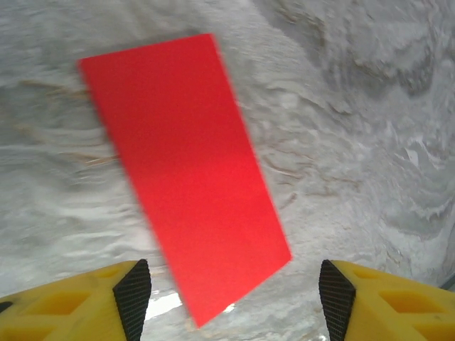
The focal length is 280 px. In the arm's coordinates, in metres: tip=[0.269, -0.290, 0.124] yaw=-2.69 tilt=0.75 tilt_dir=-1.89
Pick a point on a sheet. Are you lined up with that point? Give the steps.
Sheet: at (185, 171)
Spot straight below the gripper: (145, 233)
Error right in the picture ≈ 0.026 m
Error up in the picture ≈ 0.042 m
Picture right, in the arm's axes = (cos(yaw), sin(yaw)) = (cos(-2.69), sin(-2.69)) = (-0.900, -0.436)
Picture up, in the arm's axes = (-sin(yaw), cos(yaw)) = (0.436, -0.900)
Move = error right × picture right + error up × picture up = 0.026 × (-0.900, -0.436) + 0.042 × (0.436, -0.900) = (-0.005, -0.049) m
Goal = tip + move = (0.269, -0.290) + (-0.005, -0.049) = (0.264, -0.339) m
Length of the move = √((-0.005)² + (-0.049)²) = 0.049 m
Lined up (within 0.02 m)? 0.049 ≥ 0.02, so no
